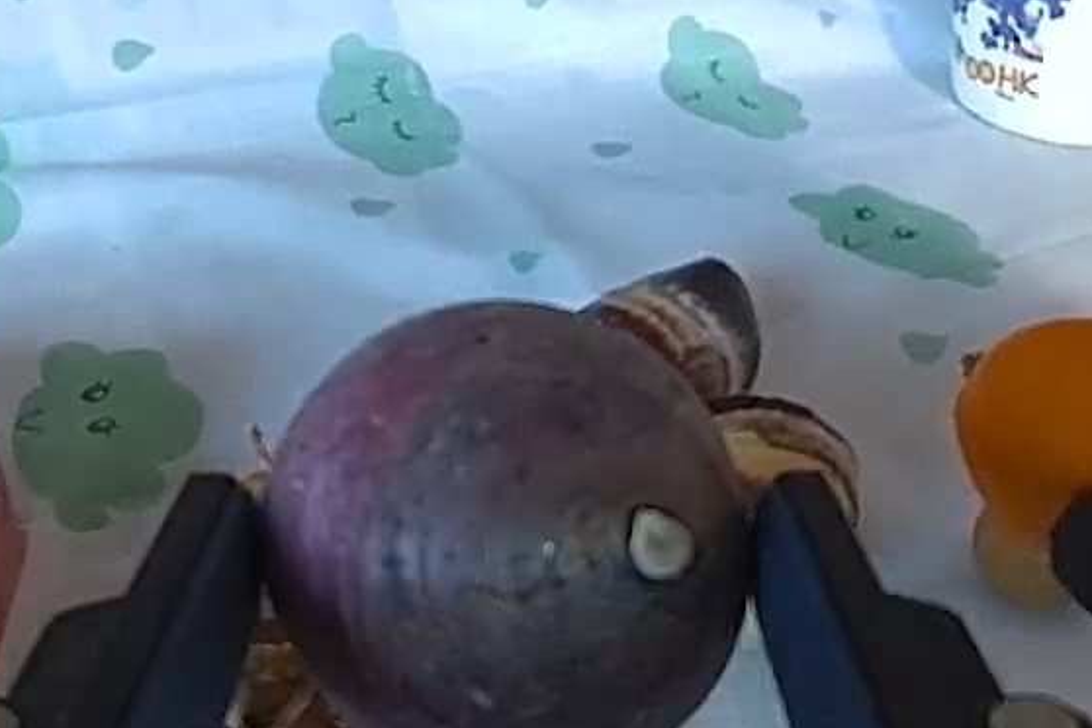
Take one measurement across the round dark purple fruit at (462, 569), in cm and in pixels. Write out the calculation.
Real size ~ 4.6 cm
Edges: (297, 652), (723, 440)
Size in pixels = sqrt((723 - 297)**2 + (652 - 440)**2) = 476 px
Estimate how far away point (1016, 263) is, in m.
0.31
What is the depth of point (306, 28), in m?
0.40
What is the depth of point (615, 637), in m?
0.10
